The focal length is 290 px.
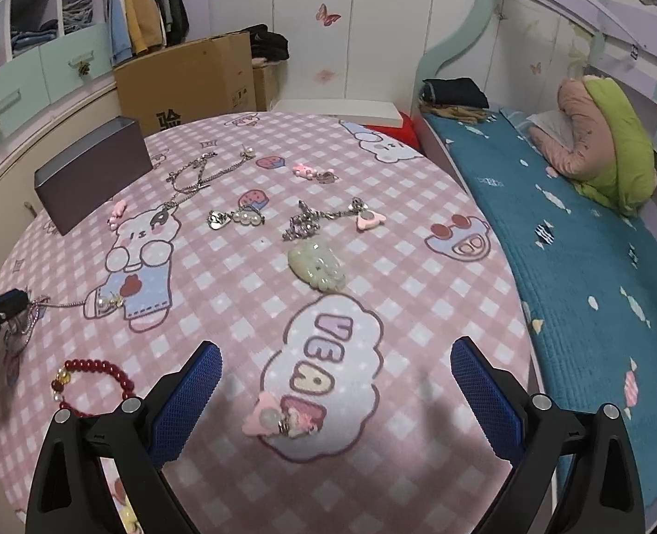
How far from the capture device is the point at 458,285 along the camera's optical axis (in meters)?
0.176

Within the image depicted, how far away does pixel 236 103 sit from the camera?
2.786 feet

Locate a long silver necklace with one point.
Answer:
[196,187]

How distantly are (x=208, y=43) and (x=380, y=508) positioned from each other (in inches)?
39.29

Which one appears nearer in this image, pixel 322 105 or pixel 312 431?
pixel 312 431

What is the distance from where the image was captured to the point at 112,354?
0.138m

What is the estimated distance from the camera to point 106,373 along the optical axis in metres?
0.129

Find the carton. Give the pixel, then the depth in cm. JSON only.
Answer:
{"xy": [190, 87], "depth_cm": 71.5}

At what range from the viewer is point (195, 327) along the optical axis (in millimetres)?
155

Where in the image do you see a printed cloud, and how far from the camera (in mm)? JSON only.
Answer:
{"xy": [324, 369], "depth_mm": 141}

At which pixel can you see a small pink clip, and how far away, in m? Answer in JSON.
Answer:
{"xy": [306, 170], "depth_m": 0.253}

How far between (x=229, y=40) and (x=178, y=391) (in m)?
1.047

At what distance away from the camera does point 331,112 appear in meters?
1.221

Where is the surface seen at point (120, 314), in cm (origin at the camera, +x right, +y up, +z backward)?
(-14.4, -3.3, -15.8)

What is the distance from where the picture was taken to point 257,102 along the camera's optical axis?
1.119 meters

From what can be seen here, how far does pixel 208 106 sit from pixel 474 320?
96.9 cm

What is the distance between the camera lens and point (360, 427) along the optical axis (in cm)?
12.1

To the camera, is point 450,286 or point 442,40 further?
point 442,40

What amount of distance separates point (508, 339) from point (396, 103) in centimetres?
160.0

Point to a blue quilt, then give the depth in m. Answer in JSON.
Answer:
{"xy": [569, 235], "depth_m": 0.651}

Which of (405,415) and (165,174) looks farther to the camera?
(165,174)

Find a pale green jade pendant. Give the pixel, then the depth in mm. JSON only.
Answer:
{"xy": [317, 265], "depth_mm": 184}

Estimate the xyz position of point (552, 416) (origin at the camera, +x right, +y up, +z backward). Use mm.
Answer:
(63, -42, -53)
